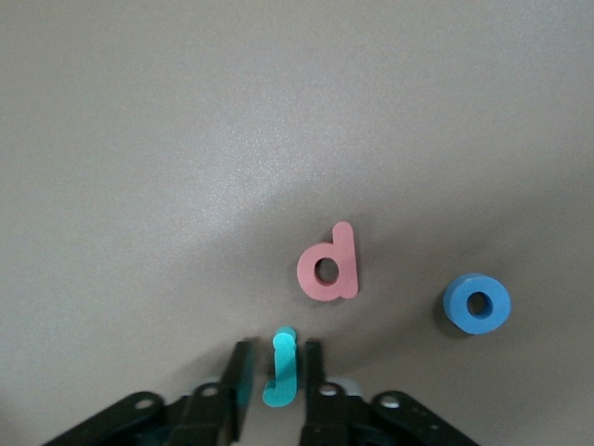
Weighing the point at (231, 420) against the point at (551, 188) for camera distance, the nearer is the point at (231, 420).
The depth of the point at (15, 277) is 165 millimeters.
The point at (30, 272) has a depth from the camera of 164 millimeters.
